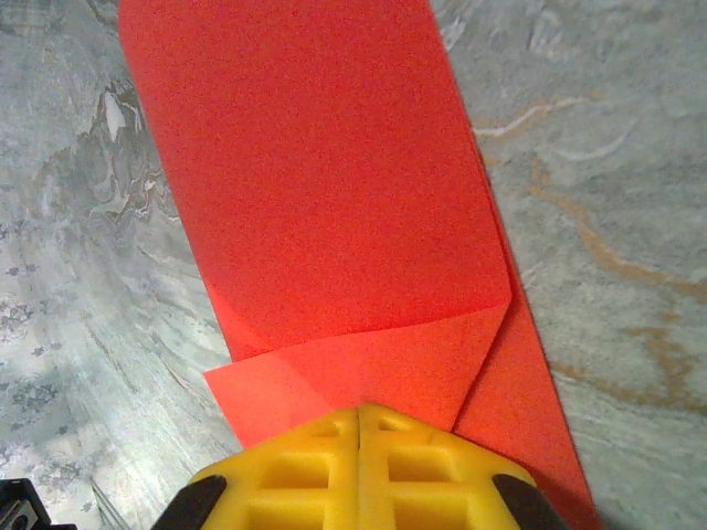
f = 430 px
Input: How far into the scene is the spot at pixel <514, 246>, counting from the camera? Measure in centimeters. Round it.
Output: 6 centimeters
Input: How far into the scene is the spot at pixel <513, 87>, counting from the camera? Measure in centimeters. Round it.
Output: 6 centimeters
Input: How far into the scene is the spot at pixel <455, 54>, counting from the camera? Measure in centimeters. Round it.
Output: 6 centimeters
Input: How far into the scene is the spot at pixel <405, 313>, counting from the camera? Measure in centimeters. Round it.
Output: 8 centimeters
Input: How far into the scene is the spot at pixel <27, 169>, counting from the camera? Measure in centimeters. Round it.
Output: 37 centimeters
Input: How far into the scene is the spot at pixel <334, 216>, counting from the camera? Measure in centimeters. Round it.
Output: 9 centimeters
